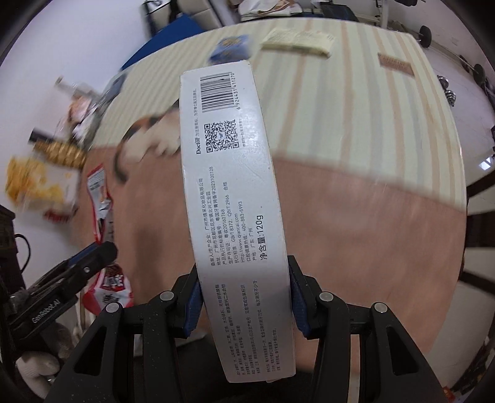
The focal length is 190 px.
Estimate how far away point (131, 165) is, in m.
0.36
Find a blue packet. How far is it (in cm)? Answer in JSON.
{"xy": [230, 48], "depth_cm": 30.6}
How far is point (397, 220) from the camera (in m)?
0.18
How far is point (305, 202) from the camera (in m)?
0.23
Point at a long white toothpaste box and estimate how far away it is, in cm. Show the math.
Pixel: (232, 185)
Endpoints: (189, 230), (281, 217)
Apparent size = sqrt((281 - 189)^2 + (230 - 217)^2) = 93 px
Physical size ≈ 4.5 cm
Distance from the camera = focal length * physical size / apparent size = 190 * 4.5 / 93 = 9.2 cm
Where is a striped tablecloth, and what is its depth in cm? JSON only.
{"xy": [355, 108], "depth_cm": 22.4}
